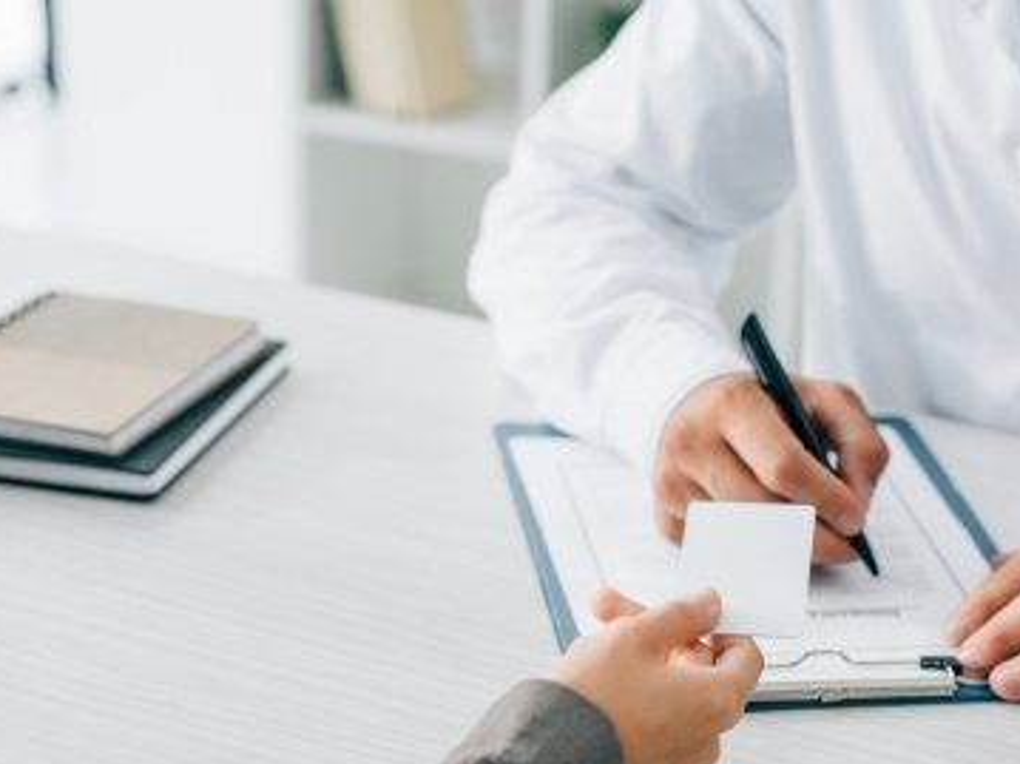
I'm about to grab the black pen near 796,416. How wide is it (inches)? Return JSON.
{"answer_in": 0.5}

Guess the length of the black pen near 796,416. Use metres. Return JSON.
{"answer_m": 0.151}

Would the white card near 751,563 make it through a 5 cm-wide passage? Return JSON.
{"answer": false}

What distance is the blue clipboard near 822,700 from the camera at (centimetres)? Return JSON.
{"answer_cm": 148.9}

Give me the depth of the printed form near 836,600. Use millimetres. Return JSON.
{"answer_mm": 1571}

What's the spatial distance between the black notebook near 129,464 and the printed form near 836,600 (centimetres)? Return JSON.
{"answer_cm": 37.3}

